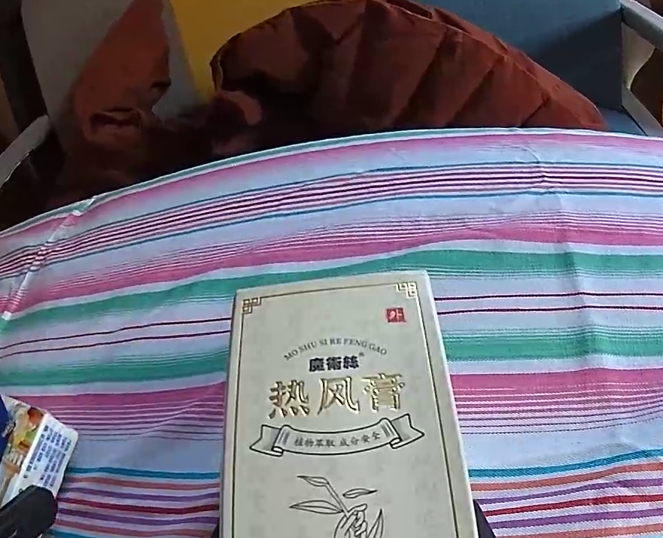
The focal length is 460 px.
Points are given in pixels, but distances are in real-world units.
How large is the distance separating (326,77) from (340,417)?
1.311 ft

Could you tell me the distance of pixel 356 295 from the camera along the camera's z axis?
4.52 inches

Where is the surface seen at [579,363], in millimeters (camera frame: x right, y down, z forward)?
(94, 31, 155)

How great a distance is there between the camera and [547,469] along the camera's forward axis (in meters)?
0.130

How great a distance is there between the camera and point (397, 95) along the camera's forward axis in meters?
0.406

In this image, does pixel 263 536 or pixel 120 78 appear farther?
pixel 120 78

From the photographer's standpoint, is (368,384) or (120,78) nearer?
(368,384)

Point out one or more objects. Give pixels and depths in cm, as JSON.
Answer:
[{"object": "cream cardboard ointment box", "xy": [348, 466], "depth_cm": 8.5}]

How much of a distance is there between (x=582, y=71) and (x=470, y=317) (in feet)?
2.333

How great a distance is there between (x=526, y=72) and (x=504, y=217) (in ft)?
0.761

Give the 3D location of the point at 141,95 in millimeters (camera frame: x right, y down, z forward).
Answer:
(-311, -306, 693)

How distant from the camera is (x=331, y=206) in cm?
25.4

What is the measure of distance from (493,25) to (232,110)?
46.1cm

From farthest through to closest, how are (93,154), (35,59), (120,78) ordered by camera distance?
1. (35,59)
2. (120,78)
3. (93,154)

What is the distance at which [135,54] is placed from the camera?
687mm

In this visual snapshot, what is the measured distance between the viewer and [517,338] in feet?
0.556

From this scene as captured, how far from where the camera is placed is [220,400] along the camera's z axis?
17.7 cm

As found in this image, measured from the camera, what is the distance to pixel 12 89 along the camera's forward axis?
2.906 feet
